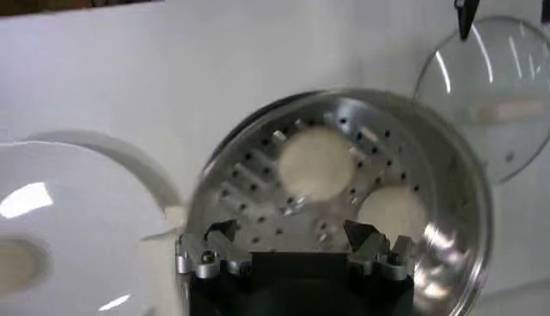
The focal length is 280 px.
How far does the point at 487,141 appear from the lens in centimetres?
48.9

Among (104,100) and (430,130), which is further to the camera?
(104,100)

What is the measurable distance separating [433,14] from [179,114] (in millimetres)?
428

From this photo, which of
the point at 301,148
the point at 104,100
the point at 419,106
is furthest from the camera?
the point at 104,100

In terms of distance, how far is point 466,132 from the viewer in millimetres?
483

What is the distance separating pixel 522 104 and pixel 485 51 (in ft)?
0.37

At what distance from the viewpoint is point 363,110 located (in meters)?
0.30

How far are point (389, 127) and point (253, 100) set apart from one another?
8.09 inches

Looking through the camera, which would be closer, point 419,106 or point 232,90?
point 419,106

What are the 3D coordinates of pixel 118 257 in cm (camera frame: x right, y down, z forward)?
(-24.8, 15.2, 43.2)

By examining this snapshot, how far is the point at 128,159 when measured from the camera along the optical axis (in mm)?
412

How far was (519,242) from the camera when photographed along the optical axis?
21.66 inches

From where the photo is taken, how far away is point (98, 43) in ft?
1.24

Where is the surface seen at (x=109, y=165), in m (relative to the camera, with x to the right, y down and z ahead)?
(-0.235, 0.008, 0.389)

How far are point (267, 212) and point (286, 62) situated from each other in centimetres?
23.6

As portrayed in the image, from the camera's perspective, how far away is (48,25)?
365 mm

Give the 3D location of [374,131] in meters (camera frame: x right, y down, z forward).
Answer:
(0.105, -0.030, 0.306)

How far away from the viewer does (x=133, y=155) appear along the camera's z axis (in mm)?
412

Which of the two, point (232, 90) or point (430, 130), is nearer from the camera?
point (430, 130)

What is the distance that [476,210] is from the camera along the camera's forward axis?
10.88 inches

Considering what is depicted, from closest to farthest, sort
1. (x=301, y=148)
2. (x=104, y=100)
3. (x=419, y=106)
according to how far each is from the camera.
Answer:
(x=419, y=106) → (x=301, y=148) → (x=104, y=100)

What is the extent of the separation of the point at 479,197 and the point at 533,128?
364 mm

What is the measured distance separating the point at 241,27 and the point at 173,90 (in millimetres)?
134
